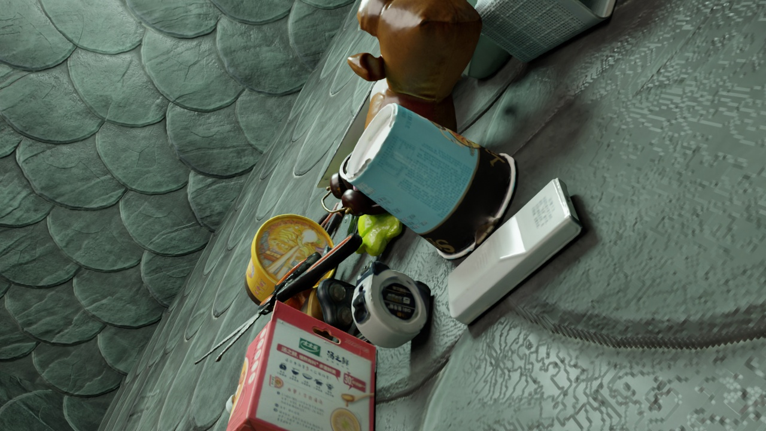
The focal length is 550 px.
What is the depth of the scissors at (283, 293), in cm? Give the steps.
Edge pixels: (194, 364), (357, 233)
Real size across the view ≈ 24.0 cm
Apparent size = √((357 − 194)² + (364 − 233)²) = 209 px
Distance = focal length × real size ÷ apparent size = 550 × 24.0 ÷ 209 = 63.2 cm
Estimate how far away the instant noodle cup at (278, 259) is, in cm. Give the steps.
Edge pixels: (245, 290), (324, 228)
Real size across the view ≈ 14.4 cm
Apparent size = √((324 − 245)² + (290 − 228)²) = 100 px
Distance = focal length × real size ÷ apparent size = 550 × 14.4 ÷ 100 = 79.2 cm
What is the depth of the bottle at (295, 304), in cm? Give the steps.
Edge pixels: (313, 291), (225, 405)
Real size across the view ≈ 18.5 cm
Apparent size = √((313 − 225)² + (405 − 291)²) = 144 px
Distance = focal length × real size ÷ apparent size = 550 × 18.5 ÷ 144 = 70.7 cm
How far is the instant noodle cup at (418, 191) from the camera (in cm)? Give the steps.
Edge pixels: (363, 131), (499, 222)
Real size across the view ≈ 14.5 cm
Apparent size = √((499 − 363)² + (222 − 131)²) = 164 px
Distance = focal length × real size ÷ apparent size = 550 × 14.5 ÷ 164 = 48.6 cm
